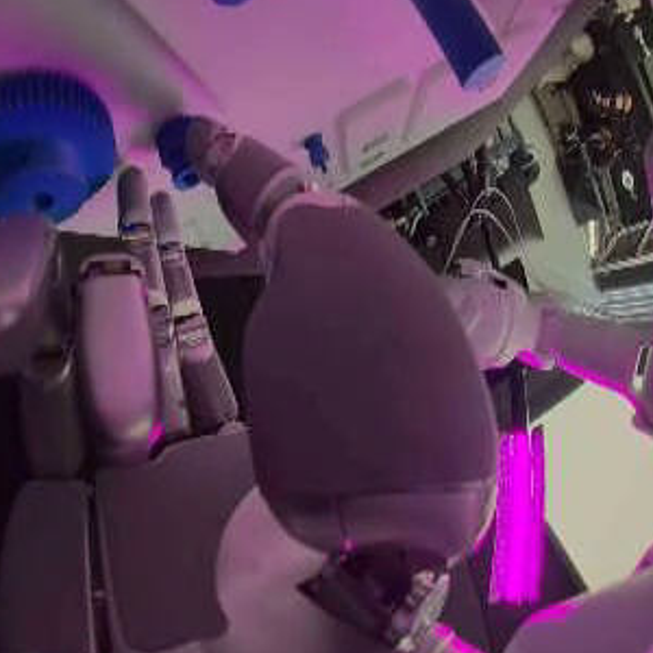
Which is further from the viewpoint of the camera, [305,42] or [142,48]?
[305,42]

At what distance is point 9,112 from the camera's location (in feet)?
0.12

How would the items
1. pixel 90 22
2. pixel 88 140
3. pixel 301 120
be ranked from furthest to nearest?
pixel 301 120 > pixel 88 140 > pixel 90 22

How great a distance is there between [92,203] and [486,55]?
17.2 centimetres

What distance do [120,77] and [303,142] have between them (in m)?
0.13

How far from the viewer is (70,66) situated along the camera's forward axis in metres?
0.04

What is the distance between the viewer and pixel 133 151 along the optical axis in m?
0.10

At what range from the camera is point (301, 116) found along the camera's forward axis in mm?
143

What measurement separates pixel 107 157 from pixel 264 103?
0.07 m

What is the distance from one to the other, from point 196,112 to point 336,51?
0.207 feet

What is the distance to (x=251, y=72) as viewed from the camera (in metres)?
0.09

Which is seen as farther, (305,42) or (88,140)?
(305,42)

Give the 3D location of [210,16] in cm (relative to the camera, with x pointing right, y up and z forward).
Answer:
(-2.8, 6.7, 5.6)

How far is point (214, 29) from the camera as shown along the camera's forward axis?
0.201 ft

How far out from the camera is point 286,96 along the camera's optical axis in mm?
118

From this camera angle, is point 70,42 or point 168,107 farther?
point 168,107

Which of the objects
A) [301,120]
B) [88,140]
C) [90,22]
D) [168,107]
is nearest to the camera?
[90,22]

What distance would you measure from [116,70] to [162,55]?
15 mm

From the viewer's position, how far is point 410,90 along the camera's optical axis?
16.9cm

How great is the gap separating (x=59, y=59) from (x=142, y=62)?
0.03 m

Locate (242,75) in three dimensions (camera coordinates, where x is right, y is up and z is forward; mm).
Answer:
(-27, 74, 88)

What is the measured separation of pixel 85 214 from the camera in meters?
0.11

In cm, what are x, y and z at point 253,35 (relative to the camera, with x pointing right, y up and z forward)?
(-1.9, 7.4, 7.2)
